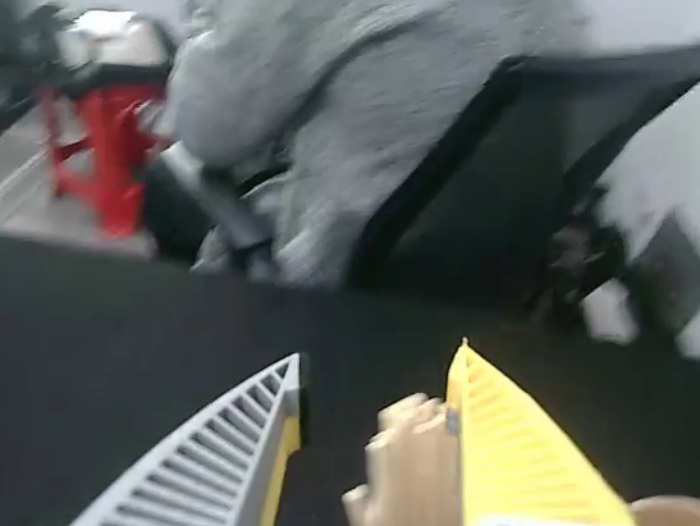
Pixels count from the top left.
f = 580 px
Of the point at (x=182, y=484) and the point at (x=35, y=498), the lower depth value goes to the point at (x=182, y=484).
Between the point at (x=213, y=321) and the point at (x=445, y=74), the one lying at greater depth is the point at (x=445, y=74).
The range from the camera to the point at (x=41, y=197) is 166.1 cm.
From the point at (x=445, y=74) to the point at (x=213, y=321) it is 32.9 cm.
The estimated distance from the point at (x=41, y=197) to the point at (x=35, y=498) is 151.3 cm.
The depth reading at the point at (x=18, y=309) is 46.4 cm.
